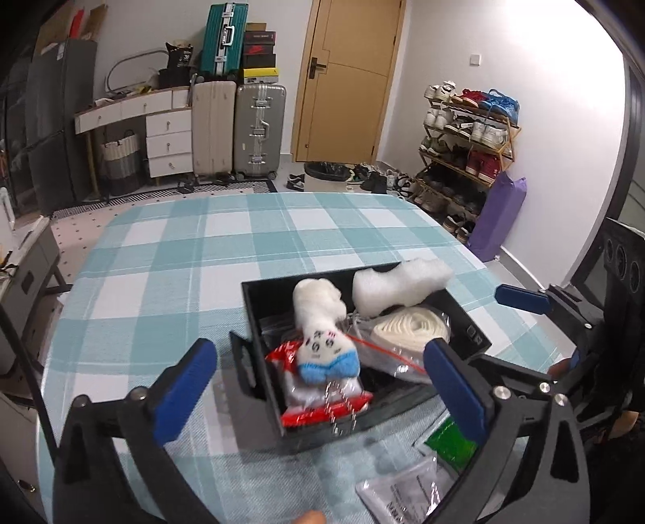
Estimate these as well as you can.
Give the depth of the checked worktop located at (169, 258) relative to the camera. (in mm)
295mm.

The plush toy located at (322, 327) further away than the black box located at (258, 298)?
No

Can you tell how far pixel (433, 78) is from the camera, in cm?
I'd say 147cm.

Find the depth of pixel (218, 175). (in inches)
Estimated at 64in.

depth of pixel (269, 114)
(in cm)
Close to 143cm.

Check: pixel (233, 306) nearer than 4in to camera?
No

